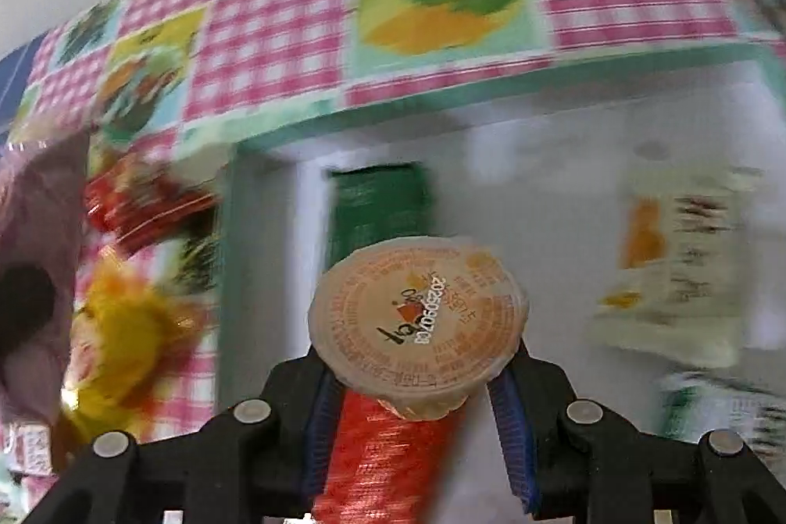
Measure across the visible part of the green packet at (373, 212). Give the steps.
Real span ~ 4.5 cm
Edges: (330, 219), (431, 204)
Span in the image = sqrt((431 - 330)**2 + (219 - 204)**2) = 102 px
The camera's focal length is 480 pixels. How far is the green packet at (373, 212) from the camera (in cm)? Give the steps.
Distance = focal length * real span / span in the image = 480 * 4.5 / 102 = 21.2 cm
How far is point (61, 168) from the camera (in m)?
0.123
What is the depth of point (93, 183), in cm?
23.4
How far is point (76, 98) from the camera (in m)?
0.358
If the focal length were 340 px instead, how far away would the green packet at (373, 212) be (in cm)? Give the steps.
Distance = focal length * real span / span in the image = 340 * 4.5 / 102 = 15.0 cm
